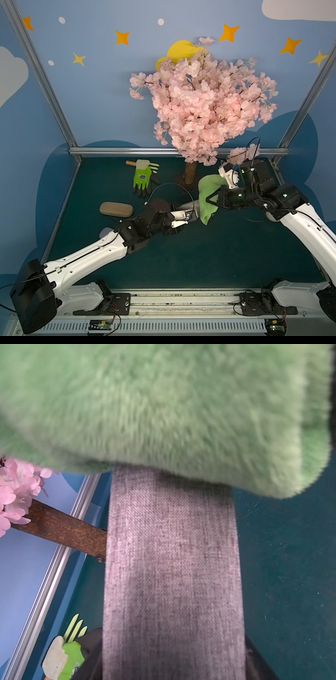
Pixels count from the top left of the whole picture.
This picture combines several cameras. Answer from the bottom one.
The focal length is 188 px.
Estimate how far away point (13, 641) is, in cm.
44.4
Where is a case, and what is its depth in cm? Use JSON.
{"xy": [173, 576], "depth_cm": 6.9}
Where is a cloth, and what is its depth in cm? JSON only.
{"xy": [140, 407], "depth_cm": 5.0}
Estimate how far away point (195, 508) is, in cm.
7.3
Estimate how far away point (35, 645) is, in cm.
46.7
